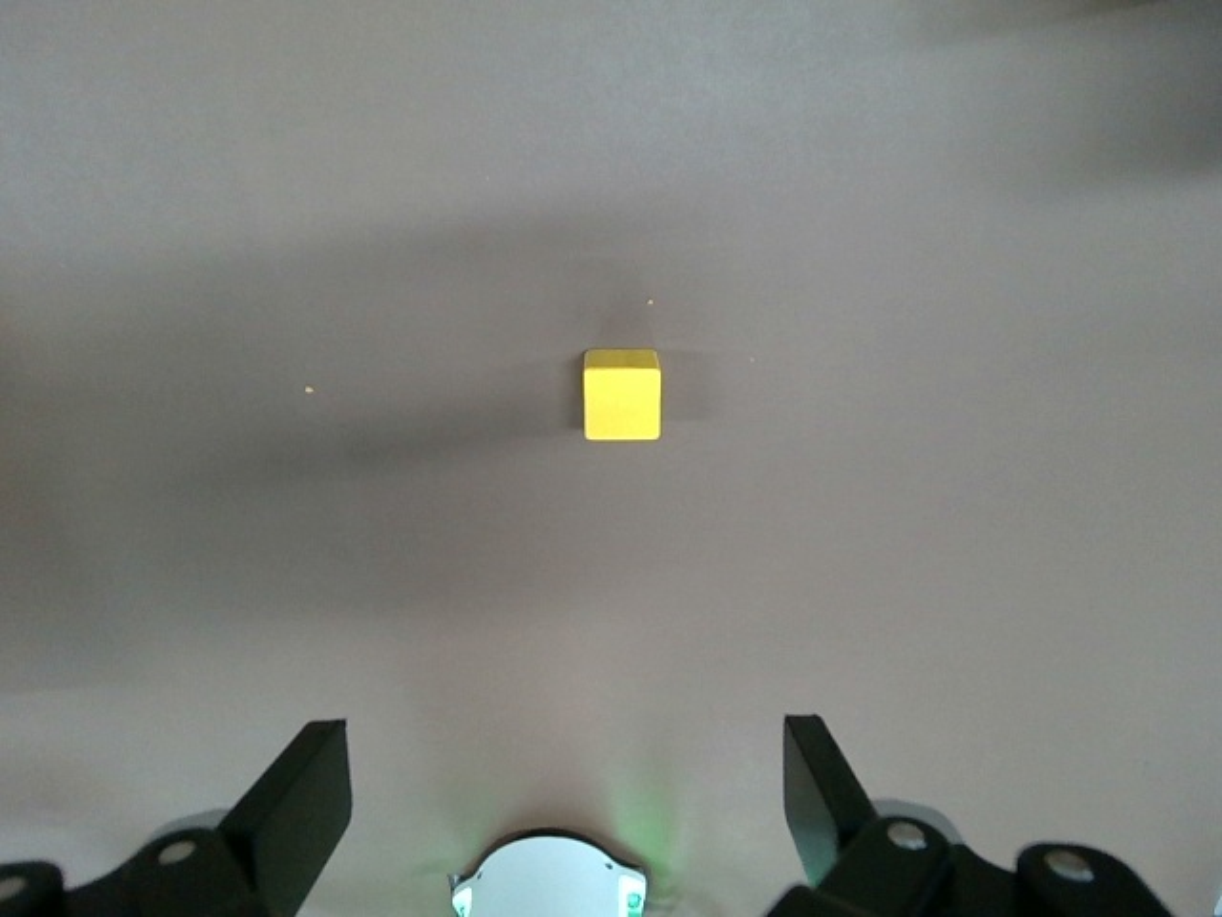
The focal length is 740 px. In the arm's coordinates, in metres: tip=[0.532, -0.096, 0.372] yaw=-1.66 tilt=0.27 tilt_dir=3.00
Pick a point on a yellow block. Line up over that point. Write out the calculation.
Yellow block: pixel (621, 381)
Spot straight below the gripper: (600, 339)
Offset right in the image ≈ 0.013 m
Offset up in the image ≈ -0.016 m
Image right, in the arm's axes = (cos(yaw), sin(yaw)) = (cos(-1.66), sin(-1.66)) = (-0.089, -0.996)
Image up, in the arm's axes = (-sin(yaw), cos(yaw)) = (0.996, -0.089)
Move = offset right × image right + offset up × image up = 0.013 × (-0.089, -0.996) + (-0.016) × (0.996, -0.089) = (-0.017, -0.012) m
New position = tip + move = (0.532, -0.096) + (-0.017, -0.012) = (0.515, -0.108) m
Distance to move = √((-0.017)² + (-0.012)²) = 0.021 m
Lined up to begin with (within 0.02 m)? 0.021 ≥ 0.02, so no
